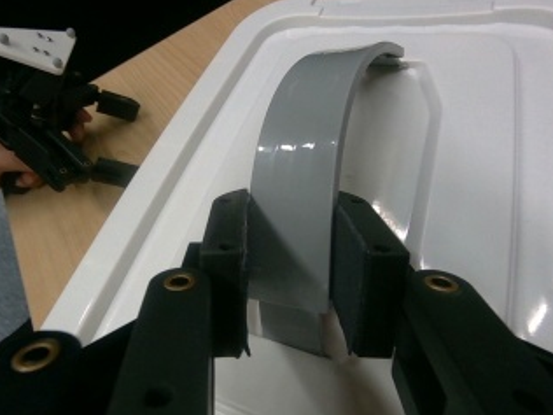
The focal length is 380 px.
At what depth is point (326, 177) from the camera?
92mm

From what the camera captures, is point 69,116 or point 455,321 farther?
point 69,116

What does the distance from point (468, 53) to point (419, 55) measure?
2.0 cm

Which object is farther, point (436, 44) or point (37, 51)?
point (37, 51)

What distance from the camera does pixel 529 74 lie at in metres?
0.15

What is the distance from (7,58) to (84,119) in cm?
9.3

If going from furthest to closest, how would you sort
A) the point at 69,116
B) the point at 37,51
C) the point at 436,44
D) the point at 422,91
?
the point at 69,116 > the point at 37,51 > the point at 436,44 > the point at 422,91

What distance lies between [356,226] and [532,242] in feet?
0.16

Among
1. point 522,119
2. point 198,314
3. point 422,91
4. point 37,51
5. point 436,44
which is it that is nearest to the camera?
point 198,314

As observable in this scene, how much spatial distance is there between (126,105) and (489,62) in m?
0.33

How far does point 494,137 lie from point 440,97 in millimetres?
34

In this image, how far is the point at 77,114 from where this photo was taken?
353mm

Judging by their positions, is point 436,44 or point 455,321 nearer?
point 455,321

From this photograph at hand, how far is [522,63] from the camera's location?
15.4 centimetres

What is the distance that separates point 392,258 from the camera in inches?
2.88

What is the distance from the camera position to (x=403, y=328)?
7.7 cm

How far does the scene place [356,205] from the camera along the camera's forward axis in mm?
93

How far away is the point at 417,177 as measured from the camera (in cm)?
12.6

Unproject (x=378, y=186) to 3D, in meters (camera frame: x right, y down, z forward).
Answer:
(0.034, -0.007, 0.129)

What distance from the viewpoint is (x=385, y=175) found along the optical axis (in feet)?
0.43

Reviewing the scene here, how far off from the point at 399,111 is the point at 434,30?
6.1cm

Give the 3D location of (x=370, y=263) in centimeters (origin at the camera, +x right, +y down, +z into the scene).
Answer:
(1.8, 1.1, 7.4)

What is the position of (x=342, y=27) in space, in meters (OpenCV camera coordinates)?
(0.034, -0.096, 0.203)
